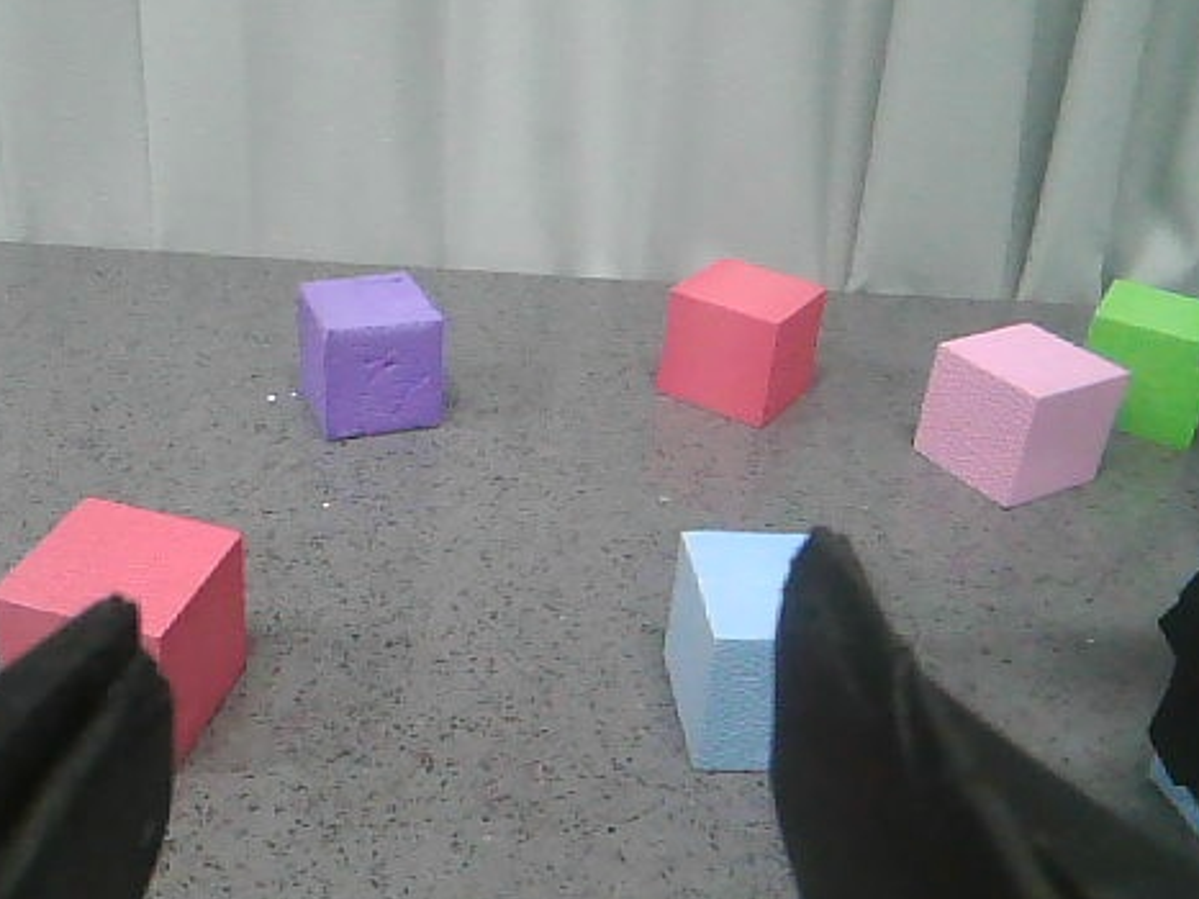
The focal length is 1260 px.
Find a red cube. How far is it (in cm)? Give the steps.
Position in the image: (740, 340)
Opposite edges: (729, 418), (753, 266)
Span in the image = √((753 - 729)² + (418 - 266)²) = 154 px
Real span ≈ 8.3 cm
Depth = focal length · real span / span in the image = 1260 · 8.3 / 154 = 67.9 cm
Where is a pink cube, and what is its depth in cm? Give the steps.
Position in the image: (181, 566)
Opposite edges: (31, 549), (243, 663)
Span in the image = √((243 - 31)² + (663 - 549)²) = 241 px
Real span ≈ 8.6 cm
Depth = focal length · real span / span in the image = 1260 · 8.6 / 241 = 45.0 cm
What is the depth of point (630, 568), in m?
0.54
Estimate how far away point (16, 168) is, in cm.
78.6
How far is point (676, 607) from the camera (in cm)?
46.5
